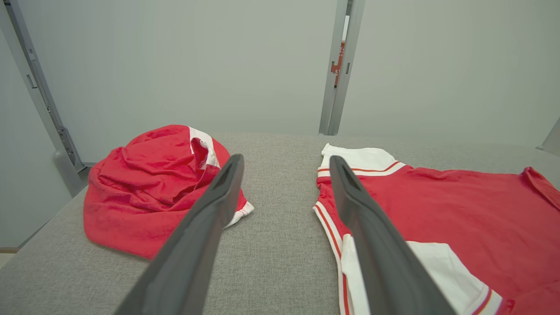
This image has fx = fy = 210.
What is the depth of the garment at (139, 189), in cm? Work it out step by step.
Real size ≈ 21.8 cm
Edge pixels: (98, 243), (188, 127)
Apparent size = sqrt((188 - 98)^2 + (243 - 127)^2) = 147 px
Distance from the camera = focal length * real size / apparent size = 210 * 21.8 / 147 = 31.1 cm
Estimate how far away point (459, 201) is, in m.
0.303
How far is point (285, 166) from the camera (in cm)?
36.4
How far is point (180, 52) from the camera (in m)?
0.674
